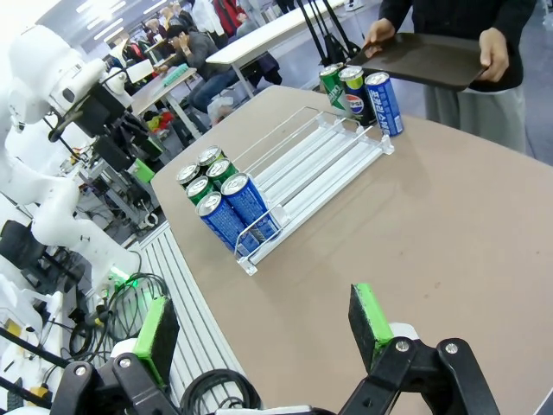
Query: How far away does the spot at pixel column 57, row 308 sit from the point where this was shot?
Result: 37.7 inches
Query: Need depth of the spot at pixel column 53, row 49 from the camera.
Result: 13.2 inches
Query: What's the distance from my viewpoint to the spot at pixel column 524, row 303?
Result: 11.9 inches
Query: 40 inches — is the spot at pixel column 263, row 335 closer than that to the camera? Return a boolean.
Result: True
Query: Between the spot at pixel column 402, row 156 and the spot at pixel column 112, row 312, what's closest to the camera?
Result: The spot at pixel column 402, row 156
Query: Distance between the spot at pixel column 118, row 223 and the spot at pixel column 112, row 312 please
Result: 92.9 inches
Query: For the log: distance between the spot at pixel column 57, row 308 and the spot at pixel column 402, row 156?
Result: 48.9 inches
Query: How far is the spot at pixel column 118, row 223 from where the picture was taken?
Result: 115.9 inches
